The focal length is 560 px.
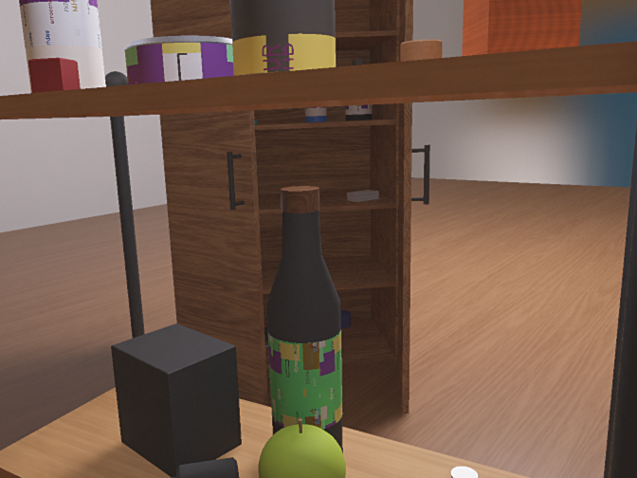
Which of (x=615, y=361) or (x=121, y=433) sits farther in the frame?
(x=121, y=433)

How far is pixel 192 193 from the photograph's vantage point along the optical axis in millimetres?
1208

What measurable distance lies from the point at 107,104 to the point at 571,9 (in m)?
0.251

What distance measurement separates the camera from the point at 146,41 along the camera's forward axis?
38.0 centimetres

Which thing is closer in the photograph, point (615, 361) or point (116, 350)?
point (615, 361)

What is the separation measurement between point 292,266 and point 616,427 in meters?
0.254

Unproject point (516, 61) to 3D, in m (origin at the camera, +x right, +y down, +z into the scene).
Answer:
(0.076, -0.068, 0.223)

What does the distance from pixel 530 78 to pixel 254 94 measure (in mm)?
127

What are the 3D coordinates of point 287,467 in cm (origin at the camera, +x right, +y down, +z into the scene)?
(-2.2, 15.8, 39.2)

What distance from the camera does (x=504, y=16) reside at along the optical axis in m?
0.278

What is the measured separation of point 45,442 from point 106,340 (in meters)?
1.139

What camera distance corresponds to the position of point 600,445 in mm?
1066

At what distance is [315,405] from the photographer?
0.448 metres

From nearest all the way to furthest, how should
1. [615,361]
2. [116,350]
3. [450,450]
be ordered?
[615,361] < [116,350] < [450,450]

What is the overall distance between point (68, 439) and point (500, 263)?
6.690 ft

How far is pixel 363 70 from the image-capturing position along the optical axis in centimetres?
25.1

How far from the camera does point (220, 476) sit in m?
0.421

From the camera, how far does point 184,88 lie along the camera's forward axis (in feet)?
0.978

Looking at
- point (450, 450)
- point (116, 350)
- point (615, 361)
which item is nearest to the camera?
point (615, 361)

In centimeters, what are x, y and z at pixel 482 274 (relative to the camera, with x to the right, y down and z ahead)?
(60.9, 13.3, 215.9)

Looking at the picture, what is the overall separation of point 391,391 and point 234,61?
41.20 inches

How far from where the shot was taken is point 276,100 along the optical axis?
0.274 meters
